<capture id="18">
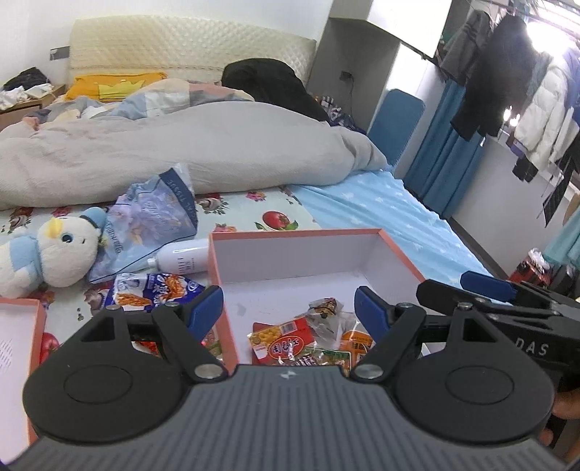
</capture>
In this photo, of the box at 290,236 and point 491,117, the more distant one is point 491,117.
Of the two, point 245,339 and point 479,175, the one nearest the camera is point 245,339.
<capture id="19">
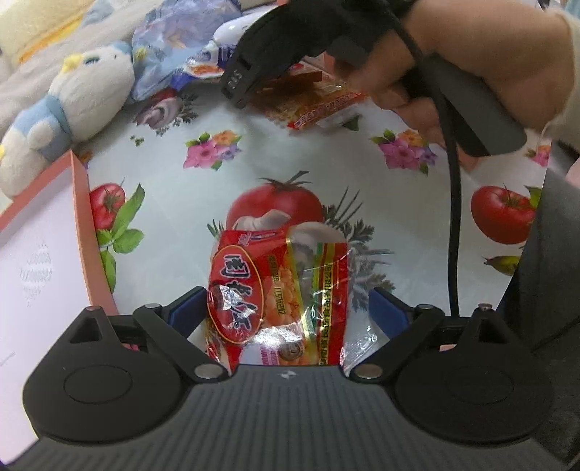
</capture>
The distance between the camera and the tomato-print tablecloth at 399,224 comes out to eighteen centimetres.
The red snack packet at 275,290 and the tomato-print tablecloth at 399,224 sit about ten centimetres from each other.
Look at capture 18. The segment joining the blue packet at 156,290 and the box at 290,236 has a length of twenty-four centimetres.
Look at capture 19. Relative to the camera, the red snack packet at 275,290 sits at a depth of thirteen centimetres.
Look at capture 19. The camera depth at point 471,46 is eight centimetres.
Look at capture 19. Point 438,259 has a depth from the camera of sixteen centimetres.
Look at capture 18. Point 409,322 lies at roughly nine centimetres from the camera.
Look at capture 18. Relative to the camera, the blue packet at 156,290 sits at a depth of thirty-nine centimetres.
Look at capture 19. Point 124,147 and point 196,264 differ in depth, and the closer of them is point 196,264.
